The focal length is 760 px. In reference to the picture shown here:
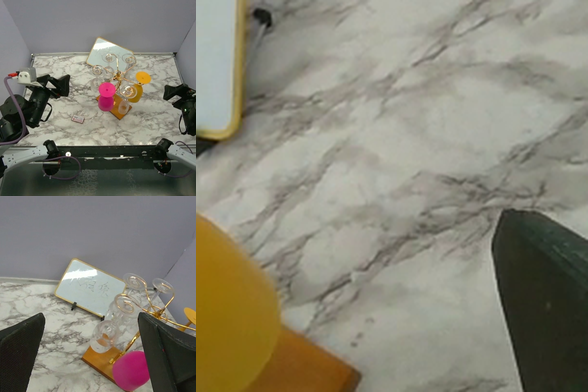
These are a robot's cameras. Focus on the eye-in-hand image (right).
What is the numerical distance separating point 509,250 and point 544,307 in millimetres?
19

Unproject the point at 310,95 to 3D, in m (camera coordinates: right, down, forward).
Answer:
(-0.070, -0.086, 0.644)

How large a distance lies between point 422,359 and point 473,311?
4.6 cm

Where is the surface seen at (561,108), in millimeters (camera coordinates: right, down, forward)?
(121, -63, 560)

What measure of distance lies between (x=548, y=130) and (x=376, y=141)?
132 mm

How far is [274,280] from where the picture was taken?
580 mm

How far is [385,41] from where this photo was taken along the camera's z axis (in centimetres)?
64.2

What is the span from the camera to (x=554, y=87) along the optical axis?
570mm

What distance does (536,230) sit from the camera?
0.131m

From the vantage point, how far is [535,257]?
12.9 cm

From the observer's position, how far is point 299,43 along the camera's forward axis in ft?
2.213

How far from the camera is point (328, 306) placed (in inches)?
21.90

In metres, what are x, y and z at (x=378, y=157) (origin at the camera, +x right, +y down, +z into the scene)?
(-0.011, -0.031, 0.596)

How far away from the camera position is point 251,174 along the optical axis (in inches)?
24.84

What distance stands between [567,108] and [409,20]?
164 mm

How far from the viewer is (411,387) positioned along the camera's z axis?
0.512 m

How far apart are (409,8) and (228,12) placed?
15.6cm
